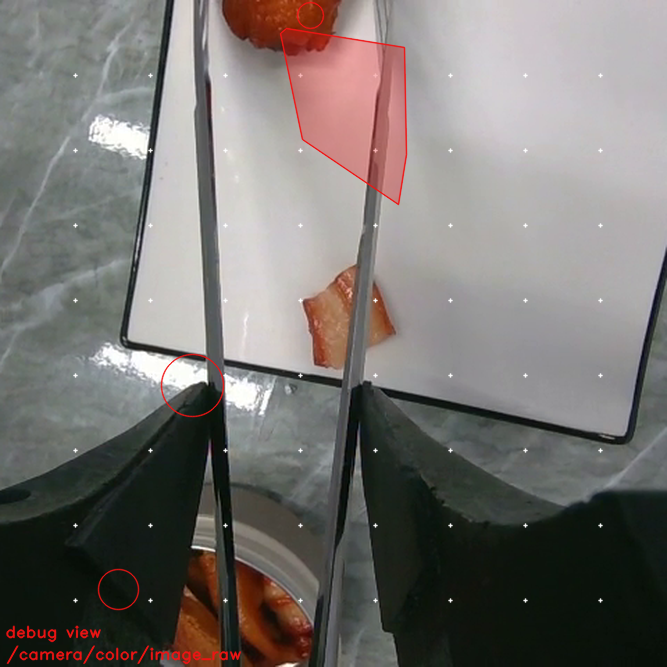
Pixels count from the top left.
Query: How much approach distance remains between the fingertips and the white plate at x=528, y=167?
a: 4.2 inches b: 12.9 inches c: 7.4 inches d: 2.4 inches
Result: a
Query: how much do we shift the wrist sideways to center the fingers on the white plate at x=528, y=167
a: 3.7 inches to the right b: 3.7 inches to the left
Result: a
